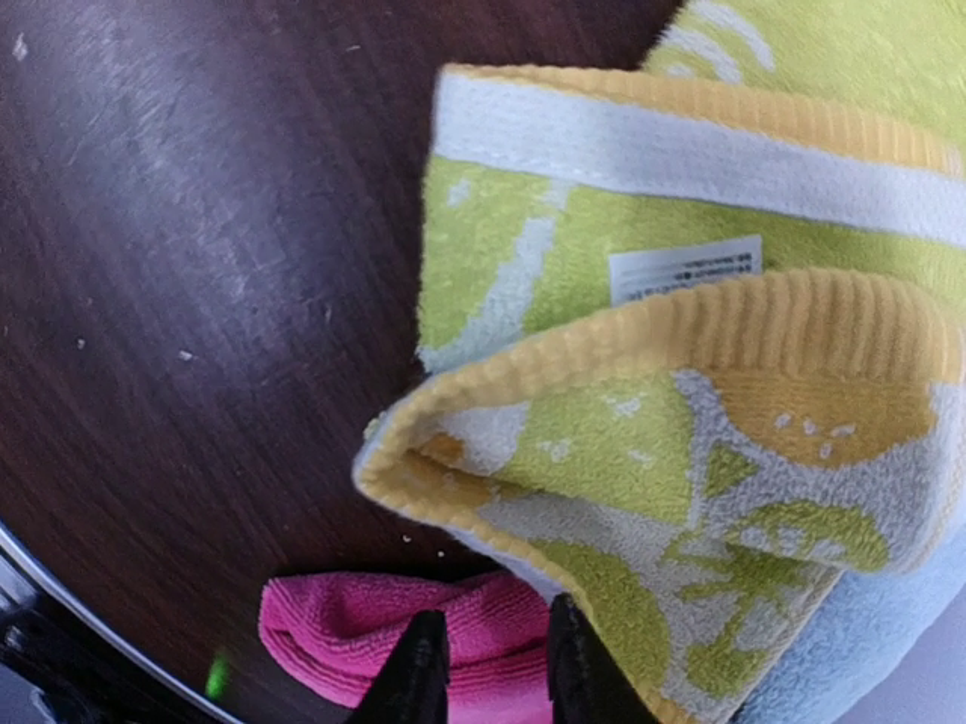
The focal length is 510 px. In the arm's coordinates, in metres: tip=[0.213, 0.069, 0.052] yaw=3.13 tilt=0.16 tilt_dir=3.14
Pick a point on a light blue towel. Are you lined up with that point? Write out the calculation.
Light blue towel: pixel (873, 617)
Where the gripper would land: (469, 494)
Gap right in the picture ≈ 0.101 m
Gap up in the picture ≈ -0.021 m
Picture right, in the arm's axes = (cos(yaw), sin(yaw)) = (cos(3.13), sin(3.13)) = (-1.000, 0.012)
Picture up, in the arm's axes = (-sin(yaw), cos(yaw)) = (-0.012, -1.000)
Move = gap right · picture right + gap up · picture up = 0.101 · (-1.000, 0.012) + (-0.021) · (-0.012, -1.000) = (-0.101, 0.022) m
New position = tip + move = (0.213, 0.069) + (-0.101, 0.022) = (0.112, 0.091) m
Length of the move = √((-0.101)² + 0.022²) = 0.103 m
Lined up (within 0.02 m)? 0.103 ≥ 0.02, so no
